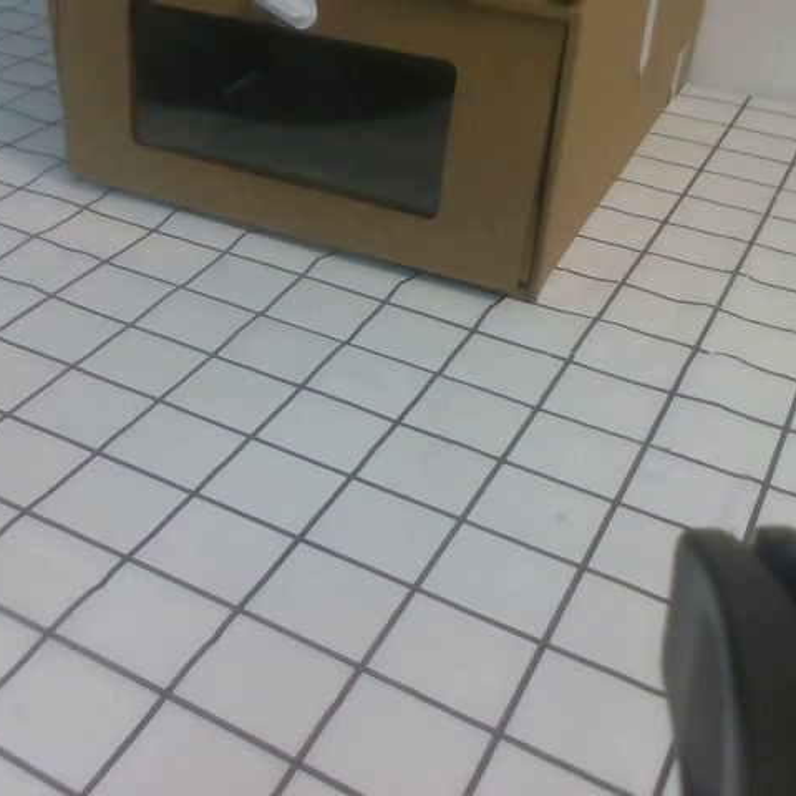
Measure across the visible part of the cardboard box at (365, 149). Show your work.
Physical size ≈ 33.3 cm
Edges: (68, 149), (634, 149)
Size in the image = 634 − 68 = 566 px
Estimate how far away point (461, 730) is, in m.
0.307
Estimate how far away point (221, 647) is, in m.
0.330
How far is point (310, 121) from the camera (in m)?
0.500
